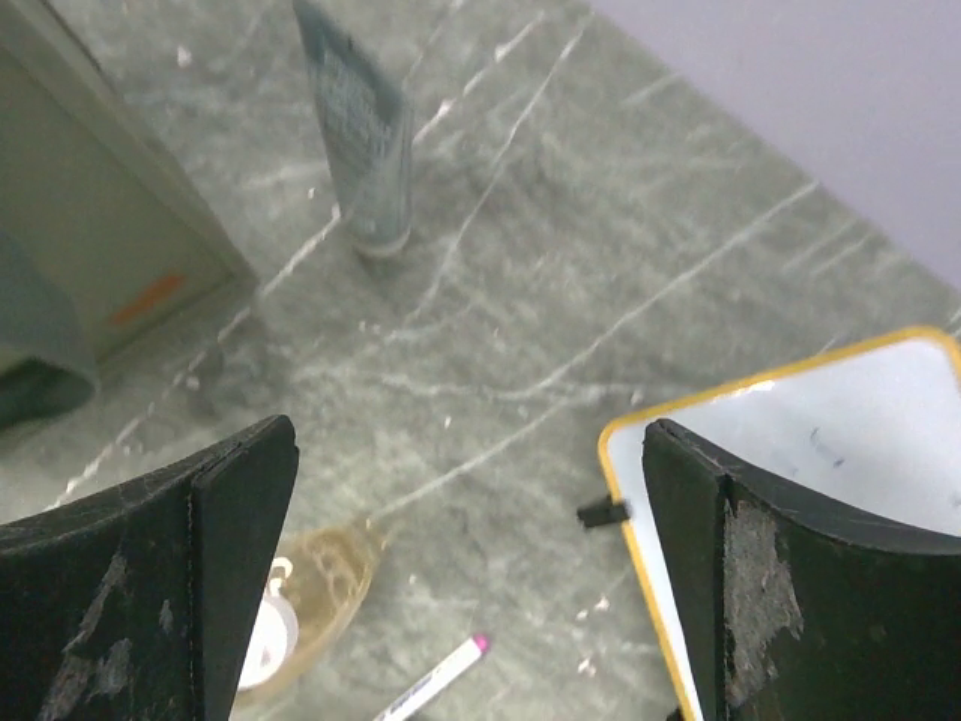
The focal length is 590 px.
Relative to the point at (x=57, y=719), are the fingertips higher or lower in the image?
higher
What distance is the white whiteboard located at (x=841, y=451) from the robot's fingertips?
about 11.1 in
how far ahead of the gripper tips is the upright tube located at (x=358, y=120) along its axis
about 7.7 in
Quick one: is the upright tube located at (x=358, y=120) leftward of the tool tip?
yes
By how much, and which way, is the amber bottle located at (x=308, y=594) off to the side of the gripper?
left by 2.9 in
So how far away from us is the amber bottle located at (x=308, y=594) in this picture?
about 9.6 in
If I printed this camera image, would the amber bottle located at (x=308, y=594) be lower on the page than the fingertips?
yes
